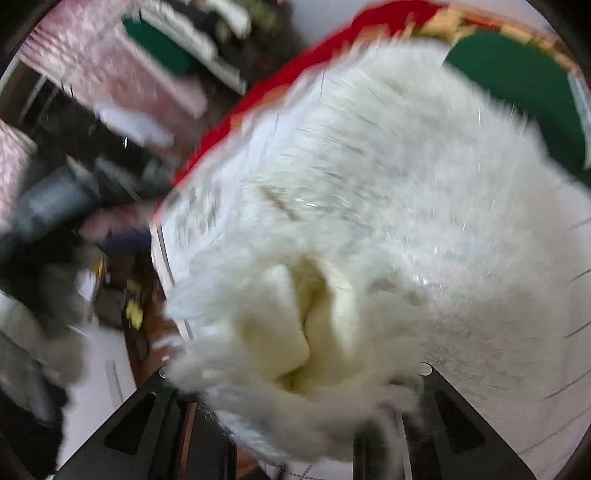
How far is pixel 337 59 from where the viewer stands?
36.3 cm

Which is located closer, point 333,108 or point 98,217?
point 333,108

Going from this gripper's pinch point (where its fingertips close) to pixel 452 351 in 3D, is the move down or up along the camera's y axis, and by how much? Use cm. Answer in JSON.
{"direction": "down", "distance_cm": 3.6}

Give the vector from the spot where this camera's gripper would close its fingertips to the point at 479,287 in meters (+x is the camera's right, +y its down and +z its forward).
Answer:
(0.142, -0.009, 0.000)

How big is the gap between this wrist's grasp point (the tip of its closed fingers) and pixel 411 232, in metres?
0.123

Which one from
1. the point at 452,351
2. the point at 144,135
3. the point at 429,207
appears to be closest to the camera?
the point at 452,351

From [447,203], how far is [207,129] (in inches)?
64.36

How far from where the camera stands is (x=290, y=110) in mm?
347

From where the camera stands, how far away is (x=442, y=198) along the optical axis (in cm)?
17.0

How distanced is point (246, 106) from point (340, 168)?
0.381 metres

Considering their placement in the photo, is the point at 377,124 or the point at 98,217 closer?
the point at 377,124

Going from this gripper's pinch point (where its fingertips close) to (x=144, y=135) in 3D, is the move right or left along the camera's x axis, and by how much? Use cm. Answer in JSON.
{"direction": "left", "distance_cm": 92.4}

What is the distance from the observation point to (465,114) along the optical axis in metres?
0.177

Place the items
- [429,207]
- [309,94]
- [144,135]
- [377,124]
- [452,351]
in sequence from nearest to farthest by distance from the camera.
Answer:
[452,351] → [429,207] → [377,124] → [309,94] → [144,135]

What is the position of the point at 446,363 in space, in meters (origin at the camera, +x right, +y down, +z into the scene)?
(0.112, 0.081, 0.123)

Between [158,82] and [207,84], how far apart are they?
1.216ft

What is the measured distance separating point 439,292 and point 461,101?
25.3cm

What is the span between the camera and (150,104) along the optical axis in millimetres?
1024

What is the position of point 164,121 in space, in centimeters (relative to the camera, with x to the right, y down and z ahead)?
(-84.0, -85.6, 113.8)

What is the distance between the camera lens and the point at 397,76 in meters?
0.260

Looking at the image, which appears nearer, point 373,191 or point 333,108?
point 373,191

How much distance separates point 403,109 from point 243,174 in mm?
250

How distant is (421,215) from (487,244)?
6.6 centimetres

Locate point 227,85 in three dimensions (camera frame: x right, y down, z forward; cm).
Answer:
(-37.8, -96.3, 101.7)

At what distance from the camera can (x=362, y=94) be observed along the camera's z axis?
27.8 cm

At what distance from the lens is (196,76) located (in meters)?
0.943

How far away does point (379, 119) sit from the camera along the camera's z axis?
0.794 feet
